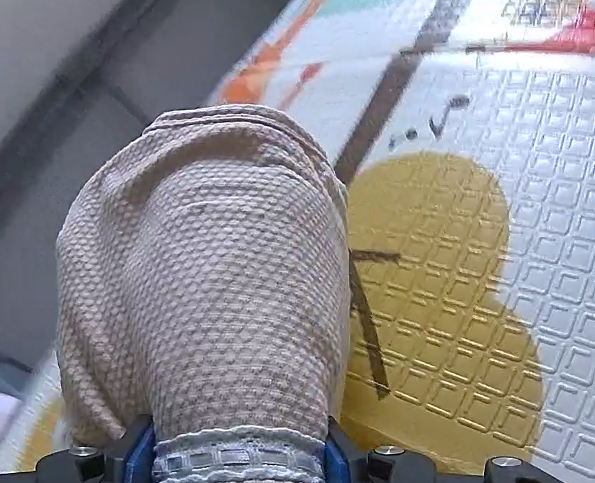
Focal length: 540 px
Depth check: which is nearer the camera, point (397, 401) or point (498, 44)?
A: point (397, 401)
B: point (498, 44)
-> A
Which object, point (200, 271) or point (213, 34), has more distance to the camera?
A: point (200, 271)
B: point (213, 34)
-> B
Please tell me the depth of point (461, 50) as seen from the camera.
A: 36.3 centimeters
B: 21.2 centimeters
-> A
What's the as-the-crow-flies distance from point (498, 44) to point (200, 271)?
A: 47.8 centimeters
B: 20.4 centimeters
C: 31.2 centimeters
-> C
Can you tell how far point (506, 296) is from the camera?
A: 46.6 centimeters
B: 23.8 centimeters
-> B
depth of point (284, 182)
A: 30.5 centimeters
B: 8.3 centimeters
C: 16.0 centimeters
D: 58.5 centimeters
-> C
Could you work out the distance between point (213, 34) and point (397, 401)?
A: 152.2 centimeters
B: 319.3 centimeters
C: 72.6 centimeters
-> A
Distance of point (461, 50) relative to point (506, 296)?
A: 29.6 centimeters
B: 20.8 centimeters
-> B
